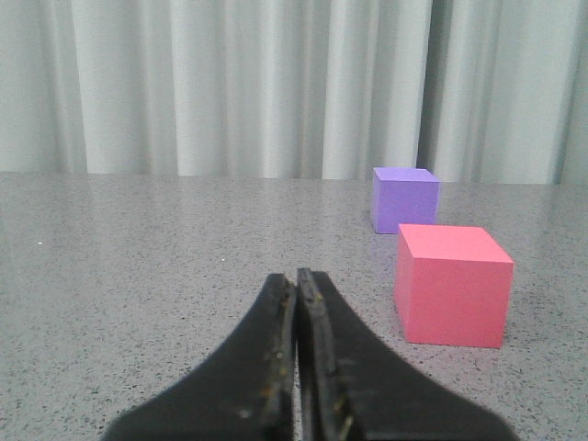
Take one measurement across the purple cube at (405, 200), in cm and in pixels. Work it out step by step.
Real size ≈ 6.6 cm
Edge pixels: (372, 199), (436, 202)
Size in the image = √((436 − 372)² + (202 − 199)²) = 64 px
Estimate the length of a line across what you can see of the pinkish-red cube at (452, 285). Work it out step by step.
Real size ≈ 8.1 cm
Edge pixels: (448, 344), (457, 226)
Size in the image = √((457 − 448)² + (344 − 226)²) = 118 px
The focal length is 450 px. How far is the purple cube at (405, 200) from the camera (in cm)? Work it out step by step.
Depth = focal length × real size ÷ size in the image = 450 × 6.6 ÷ 64 = 46.4 cm
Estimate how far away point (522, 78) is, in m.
0.678
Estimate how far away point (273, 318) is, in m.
0.094
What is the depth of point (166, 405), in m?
0.060
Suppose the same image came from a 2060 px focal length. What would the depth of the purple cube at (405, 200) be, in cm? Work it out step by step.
Depth = focal length × real size ÷ size in the image = 2060 × 6.6 ÷ 64 = 212.4 cm
